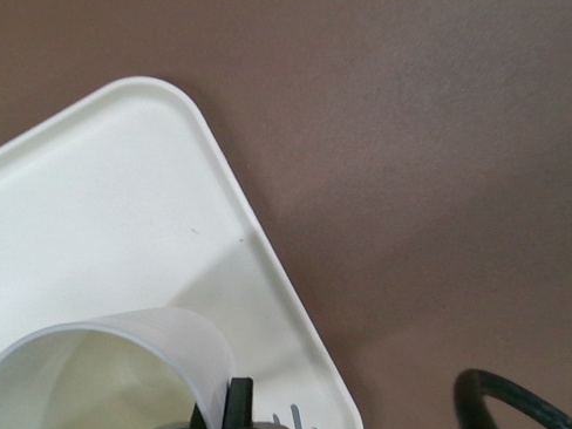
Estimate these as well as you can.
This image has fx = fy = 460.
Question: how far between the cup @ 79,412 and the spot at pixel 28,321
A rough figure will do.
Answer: approximately 3 inches

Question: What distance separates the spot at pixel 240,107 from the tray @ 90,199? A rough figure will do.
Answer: approximately 3 inches

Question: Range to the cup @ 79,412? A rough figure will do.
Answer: approximately 7 inches

